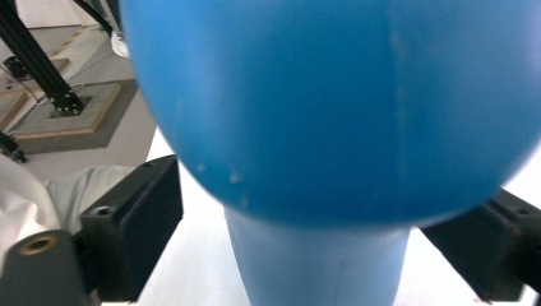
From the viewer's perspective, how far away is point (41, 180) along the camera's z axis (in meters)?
1.181

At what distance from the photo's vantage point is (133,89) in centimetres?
162.9

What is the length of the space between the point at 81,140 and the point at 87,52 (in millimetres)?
1133

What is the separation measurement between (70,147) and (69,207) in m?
1.206

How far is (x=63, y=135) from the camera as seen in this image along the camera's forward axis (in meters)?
1.383

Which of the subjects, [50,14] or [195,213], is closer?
[195,213]

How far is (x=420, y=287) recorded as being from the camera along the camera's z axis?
0.148m

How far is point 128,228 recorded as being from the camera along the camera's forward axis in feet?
0.214

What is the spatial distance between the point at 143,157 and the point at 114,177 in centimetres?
88.4

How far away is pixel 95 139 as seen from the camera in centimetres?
133.7

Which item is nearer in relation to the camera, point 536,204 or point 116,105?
point 536,204

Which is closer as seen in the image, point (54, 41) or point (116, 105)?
point (116, 105)

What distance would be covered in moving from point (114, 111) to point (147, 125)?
273 mm

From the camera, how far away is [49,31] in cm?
257.1

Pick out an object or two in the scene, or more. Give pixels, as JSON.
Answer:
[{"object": "blue bottle", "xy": [332, 109]}]

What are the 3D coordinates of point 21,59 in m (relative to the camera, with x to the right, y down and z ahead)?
(-1.140, -0.428, 1.262)

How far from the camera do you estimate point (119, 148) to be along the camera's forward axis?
127.8 cm

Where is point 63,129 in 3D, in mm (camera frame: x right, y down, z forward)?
(-1037, -116, 1379)
